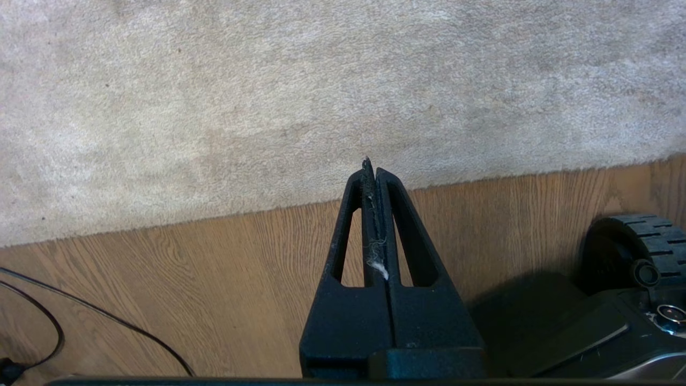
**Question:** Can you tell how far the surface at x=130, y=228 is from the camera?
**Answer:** 55.8 cm

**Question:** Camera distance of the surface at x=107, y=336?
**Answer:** 68.2 cm

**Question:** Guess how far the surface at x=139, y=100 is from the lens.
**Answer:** 45.7 cm

